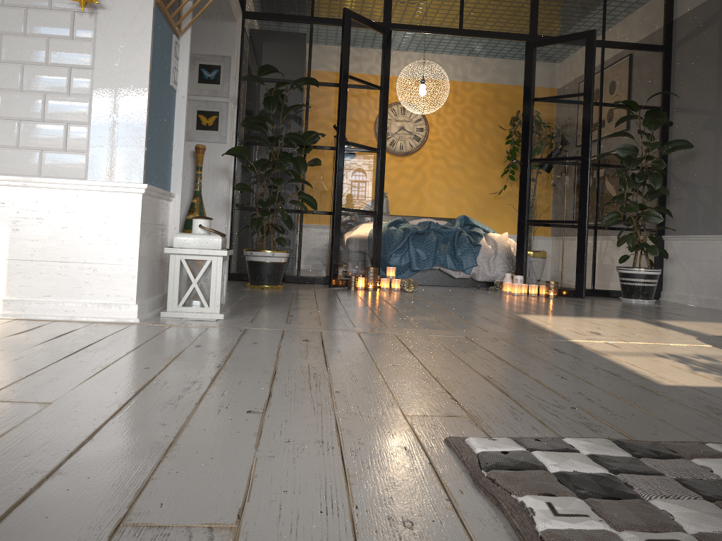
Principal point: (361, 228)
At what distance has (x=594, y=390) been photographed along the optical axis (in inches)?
70.4

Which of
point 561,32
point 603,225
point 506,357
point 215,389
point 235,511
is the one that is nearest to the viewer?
point 235,511

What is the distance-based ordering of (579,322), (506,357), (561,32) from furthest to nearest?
(561,32), (579,322), (506,357)

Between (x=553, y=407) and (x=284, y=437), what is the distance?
725 millimetres

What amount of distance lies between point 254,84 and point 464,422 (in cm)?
461

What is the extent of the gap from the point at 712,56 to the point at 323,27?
3325 mm

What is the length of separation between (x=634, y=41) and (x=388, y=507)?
5.92 meters

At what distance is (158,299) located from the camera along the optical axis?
3050mm

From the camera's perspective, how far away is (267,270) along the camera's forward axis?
4725mm

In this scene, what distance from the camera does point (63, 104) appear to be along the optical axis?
8.68 feet

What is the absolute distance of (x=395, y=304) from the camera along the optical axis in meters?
4.02

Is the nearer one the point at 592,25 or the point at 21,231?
the point at 21,231

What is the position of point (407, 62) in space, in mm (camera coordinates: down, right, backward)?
(-2215, 617, -8337)

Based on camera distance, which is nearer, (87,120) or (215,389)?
(215,389)

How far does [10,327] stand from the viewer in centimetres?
237

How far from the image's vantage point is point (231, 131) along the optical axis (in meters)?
5.38

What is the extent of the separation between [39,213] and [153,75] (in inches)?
30.5

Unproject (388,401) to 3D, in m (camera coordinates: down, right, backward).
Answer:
(0.43, 0.07, -1.54)

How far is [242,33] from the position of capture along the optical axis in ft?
18.0

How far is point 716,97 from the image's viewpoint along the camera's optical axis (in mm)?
5178

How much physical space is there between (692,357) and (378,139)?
3508 millimetres

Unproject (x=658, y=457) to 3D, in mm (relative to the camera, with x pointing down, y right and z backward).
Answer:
(429, 557, -1165)
